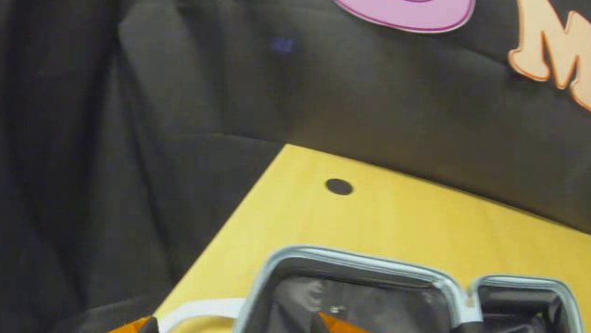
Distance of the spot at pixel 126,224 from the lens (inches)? 23.8
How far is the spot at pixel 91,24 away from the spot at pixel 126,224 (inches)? 20.5
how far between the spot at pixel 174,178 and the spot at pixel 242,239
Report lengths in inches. 15.7
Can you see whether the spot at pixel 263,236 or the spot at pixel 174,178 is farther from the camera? spot at pixel 174,178
